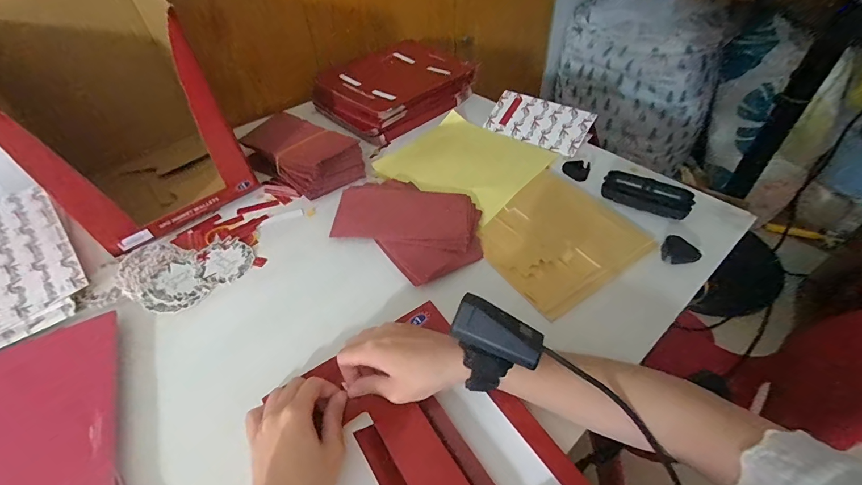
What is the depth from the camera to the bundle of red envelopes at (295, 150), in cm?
60.4
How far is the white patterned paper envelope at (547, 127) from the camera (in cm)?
67.2
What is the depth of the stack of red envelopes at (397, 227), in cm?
51.1
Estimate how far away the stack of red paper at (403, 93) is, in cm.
73.5
